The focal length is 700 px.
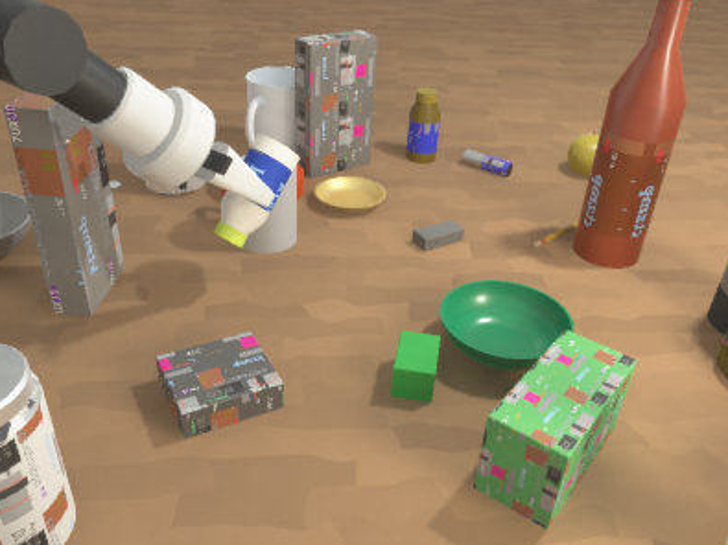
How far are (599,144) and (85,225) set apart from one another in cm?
52.5

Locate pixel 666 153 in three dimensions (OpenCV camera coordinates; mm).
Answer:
(313, -123, 721)

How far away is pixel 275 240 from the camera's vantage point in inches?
30.52

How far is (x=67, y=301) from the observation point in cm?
66.0

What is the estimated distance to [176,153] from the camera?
1.834 ft

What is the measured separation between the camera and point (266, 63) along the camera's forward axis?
1389 mm

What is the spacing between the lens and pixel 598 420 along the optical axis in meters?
0.484

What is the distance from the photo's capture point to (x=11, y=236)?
0.715m

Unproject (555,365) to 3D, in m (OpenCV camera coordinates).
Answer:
(0.144, 0.070, 0.521)

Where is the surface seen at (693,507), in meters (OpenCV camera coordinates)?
(0.242, 0.172, 0.505)

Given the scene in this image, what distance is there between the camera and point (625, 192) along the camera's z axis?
73.9cm

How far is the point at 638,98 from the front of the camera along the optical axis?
2.272 feet

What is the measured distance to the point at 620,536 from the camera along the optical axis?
480mm
